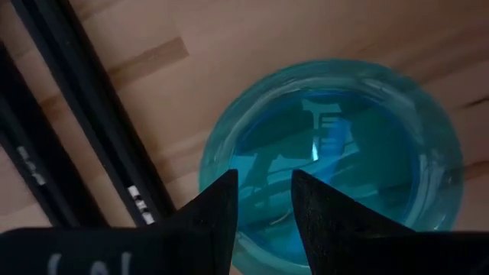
Would nudging the camera rightward bring the teal plate at pixel (332, 153) closer to the middle of the view? yes
If a pan meant to centre the teal plate at pixel (332, 153) went the right way but far too far, which edge of the view would the teal plate at pixel (332, 153) drift toward, right or left? left
